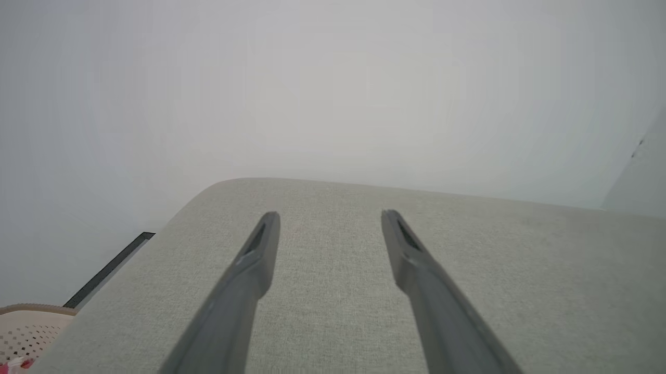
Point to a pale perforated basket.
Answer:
(26, 327)

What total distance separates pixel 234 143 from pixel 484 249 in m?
0.611

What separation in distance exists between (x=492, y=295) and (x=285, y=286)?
0.224 metres

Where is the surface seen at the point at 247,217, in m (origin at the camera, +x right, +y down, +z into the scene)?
(-0.127, 0.063, 0.394)

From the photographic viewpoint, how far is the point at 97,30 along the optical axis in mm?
545

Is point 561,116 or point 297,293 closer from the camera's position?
point 297,293

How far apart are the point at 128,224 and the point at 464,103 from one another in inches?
43.45

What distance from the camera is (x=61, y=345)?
0.734ft

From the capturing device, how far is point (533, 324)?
241 mm

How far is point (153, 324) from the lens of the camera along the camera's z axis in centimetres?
23.9

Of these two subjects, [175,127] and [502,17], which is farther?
[175,127]

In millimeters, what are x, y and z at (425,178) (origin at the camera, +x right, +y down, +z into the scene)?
(258, 3, 685)

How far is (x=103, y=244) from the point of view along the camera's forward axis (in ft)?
2.665

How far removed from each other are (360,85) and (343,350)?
0.517m

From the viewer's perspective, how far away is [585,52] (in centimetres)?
51.6

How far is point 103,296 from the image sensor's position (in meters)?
0.275

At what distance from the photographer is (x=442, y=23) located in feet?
1.661

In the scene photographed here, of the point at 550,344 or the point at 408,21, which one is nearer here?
the point at 550,344
